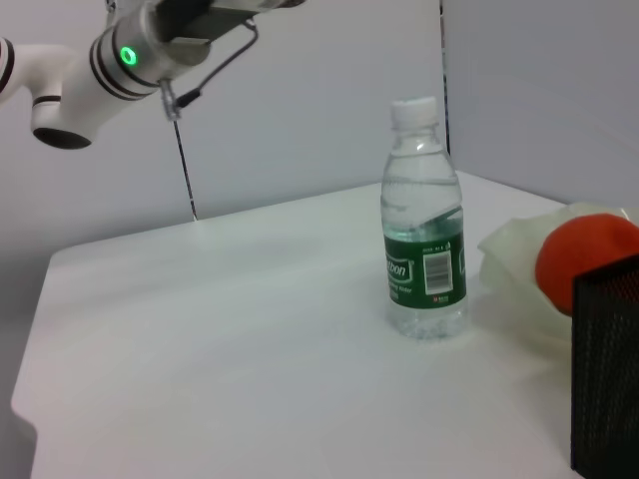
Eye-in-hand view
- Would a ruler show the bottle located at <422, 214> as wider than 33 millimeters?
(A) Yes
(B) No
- A
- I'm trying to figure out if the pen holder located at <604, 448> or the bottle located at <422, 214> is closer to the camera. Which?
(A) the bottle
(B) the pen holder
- B
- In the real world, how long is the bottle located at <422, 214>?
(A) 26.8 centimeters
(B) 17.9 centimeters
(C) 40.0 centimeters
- B
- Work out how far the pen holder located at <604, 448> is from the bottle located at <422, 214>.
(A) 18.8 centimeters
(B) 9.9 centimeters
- A
